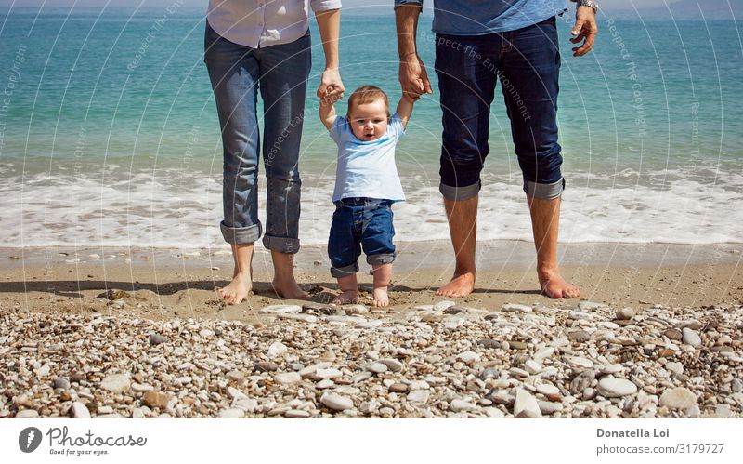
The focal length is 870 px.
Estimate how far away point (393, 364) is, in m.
3.760
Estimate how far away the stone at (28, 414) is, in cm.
333.0
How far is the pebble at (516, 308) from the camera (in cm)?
476.4
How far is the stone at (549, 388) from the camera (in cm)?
354.7
